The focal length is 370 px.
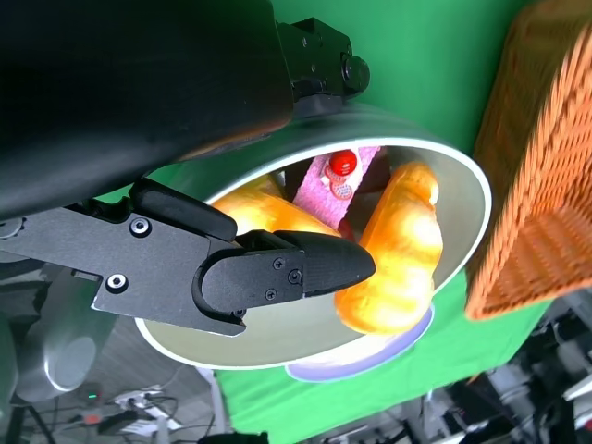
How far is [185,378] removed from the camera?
1.61 meters

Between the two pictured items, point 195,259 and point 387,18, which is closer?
point 195,259

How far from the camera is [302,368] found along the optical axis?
0.50 meters

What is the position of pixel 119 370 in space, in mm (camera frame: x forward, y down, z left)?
(1413, 580, 720)

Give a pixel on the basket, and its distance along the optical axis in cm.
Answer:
[536,157], 20.0 cm

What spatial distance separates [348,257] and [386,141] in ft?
0.18

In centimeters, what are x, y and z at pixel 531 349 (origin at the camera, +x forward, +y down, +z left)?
(176.3, 62.0, -112.6)

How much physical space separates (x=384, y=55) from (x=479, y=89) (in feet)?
0.29

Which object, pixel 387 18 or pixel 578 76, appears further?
pixel 387 18

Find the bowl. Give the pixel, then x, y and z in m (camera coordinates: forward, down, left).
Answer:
(463,186), at (0.218, -0.022, -0.097)

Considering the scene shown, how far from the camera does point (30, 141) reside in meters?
0.06

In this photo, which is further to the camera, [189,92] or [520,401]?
[520,401]

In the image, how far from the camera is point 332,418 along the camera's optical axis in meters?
0.77

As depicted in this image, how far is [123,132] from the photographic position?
6.7 centimetres

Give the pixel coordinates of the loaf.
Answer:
(398, 250)

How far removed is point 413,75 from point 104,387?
1691 millimetres

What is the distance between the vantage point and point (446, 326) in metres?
0.56

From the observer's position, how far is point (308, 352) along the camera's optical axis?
0.948 ft

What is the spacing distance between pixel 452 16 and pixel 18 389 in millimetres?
508

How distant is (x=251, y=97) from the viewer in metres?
0.09
